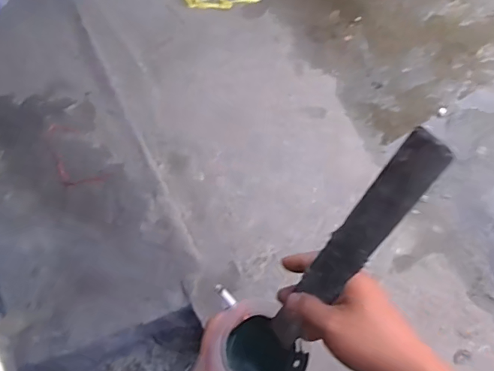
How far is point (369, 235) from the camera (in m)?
0.35
